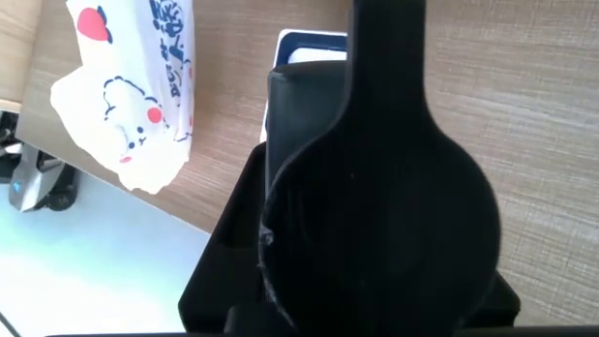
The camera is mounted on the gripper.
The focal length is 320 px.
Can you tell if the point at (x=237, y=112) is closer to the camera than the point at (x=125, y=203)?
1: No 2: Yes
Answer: 2
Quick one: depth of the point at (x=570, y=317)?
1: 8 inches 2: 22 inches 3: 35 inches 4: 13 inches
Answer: 1
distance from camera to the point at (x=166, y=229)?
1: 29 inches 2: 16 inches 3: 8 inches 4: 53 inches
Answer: 4
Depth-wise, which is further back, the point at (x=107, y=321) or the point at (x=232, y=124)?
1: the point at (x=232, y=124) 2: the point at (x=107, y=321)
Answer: 2
